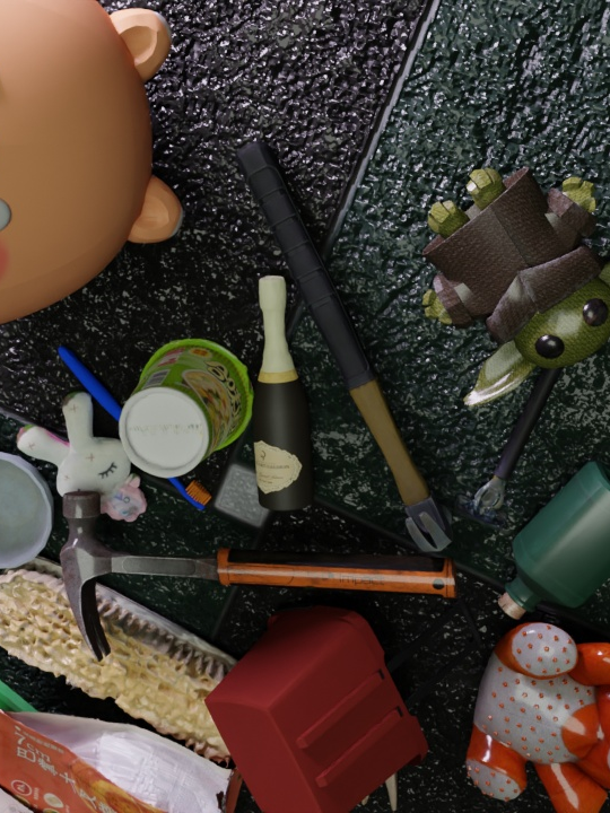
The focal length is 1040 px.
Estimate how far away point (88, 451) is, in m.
0.861
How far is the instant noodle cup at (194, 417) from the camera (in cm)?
81.0
